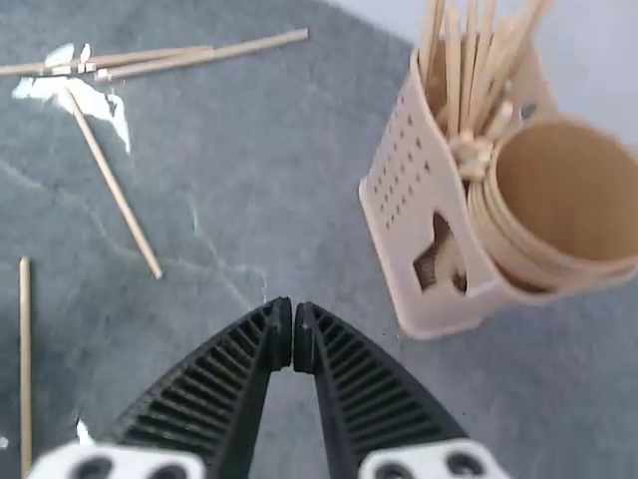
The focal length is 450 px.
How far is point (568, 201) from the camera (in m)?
0.235
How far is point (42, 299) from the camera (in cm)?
33.1
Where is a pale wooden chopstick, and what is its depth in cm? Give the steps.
Position in the image: (233, 50)
Edges: (95, 77), (307, 34)
Size in pixels = sqrt((307 - 95)**2 + (77 - 34)**2) = 216 px
Actual size ~ 19.3 cm
Distance from the camera = focal length * actual size / size in pixels = 450 * 19.3 / 216 = 40.2 cm
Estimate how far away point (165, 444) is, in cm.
8.1
